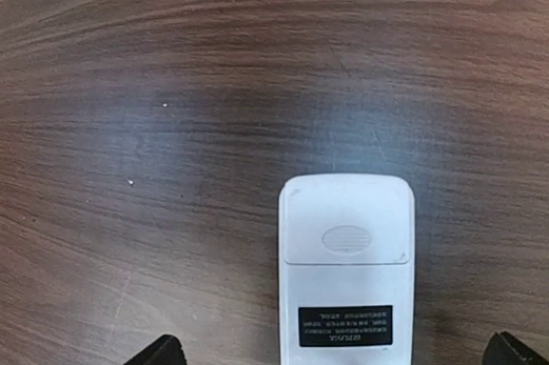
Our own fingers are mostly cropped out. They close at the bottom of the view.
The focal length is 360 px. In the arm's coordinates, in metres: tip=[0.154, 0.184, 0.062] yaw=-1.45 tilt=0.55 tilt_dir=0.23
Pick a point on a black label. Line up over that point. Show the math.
Black label: pixel (365, 325)
Where the gripper would land: (342, 323)
Error right in the picture ≈ 0.009 m
Error up in the picture ≈ -0.001 m
Picture right, in the arm's axes = (cos(yaw), sin(yaw)) = (cos(-1.45), sin(-1.45)) = (0.121, -0.993)
Picture up, in the arm's axes = (-sin(yaw), cos(yaw)) = (0.993, 0.121)
Move = error right × picture right + error up × picture up = 0.009 × (0.121, -0.993) + (-0.001) × (0.993, 0.121) = (0.000, -0.009) m
Target = tip + move = (0.154, 0.184) + (0.000, -0.009) = (0.154, 0.175) m
Length of the move = √(0.000² + (-0.009)²) = 0.009 m
Already lined up (within 0.02 m)? 0.009 < 0.02, so yes
